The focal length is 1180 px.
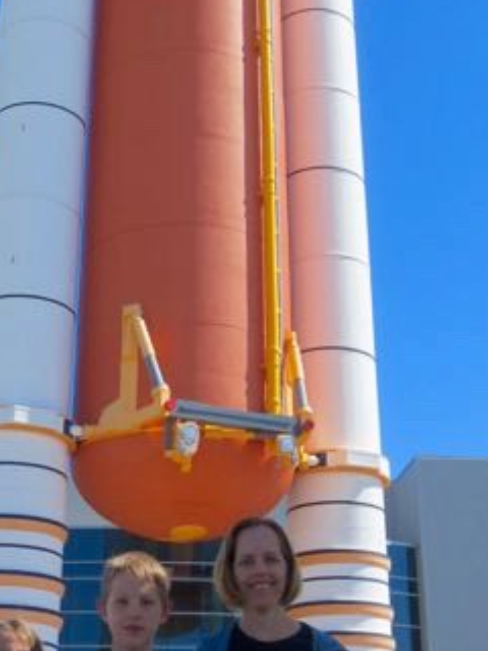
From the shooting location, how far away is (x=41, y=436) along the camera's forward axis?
1743cm

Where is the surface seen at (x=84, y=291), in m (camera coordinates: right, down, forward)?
(-2.62, -0.55, 19.24)

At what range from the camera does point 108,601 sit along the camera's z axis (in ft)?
12.9

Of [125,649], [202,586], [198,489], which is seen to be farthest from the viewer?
[202,586]

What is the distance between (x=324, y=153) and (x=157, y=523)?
7462 mm

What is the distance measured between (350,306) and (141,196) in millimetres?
4146

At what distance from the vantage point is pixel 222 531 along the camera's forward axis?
60.1 feet

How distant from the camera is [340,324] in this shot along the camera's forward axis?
1996 cm

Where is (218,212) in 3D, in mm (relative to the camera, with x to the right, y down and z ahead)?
(-402, -1779, 18504)

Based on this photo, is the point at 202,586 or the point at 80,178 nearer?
the point at 80,178

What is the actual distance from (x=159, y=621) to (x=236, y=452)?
1313 centimetres

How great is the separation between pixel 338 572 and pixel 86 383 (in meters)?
4.86

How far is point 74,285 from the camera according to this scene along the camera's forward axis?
18882mm

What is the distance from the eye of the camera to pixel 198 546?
38.1 m

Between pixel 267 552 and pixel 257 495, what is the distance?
13.8 meters

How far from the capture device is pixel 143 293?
59.2 ft

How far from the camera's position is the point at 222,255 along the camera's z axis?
18.3 meters

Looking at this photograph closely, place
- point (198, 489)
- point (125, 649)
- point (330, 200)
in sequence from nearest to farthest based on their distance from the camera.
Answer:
1. point (125, 649)
2. point (198, 489)
3. point (330, 200)

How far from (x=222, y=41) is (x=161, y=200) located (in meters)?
3.21

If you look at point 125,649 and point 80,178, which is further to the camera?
point 80,178

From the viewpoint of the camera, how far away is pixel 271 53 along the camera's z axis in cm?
2015

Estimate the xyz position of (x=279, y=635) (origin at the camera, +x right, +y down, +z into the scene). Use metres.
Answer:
(0.11, 1.01, 3.90)

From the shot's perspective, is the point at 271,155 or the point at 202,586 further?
the point at 202,586
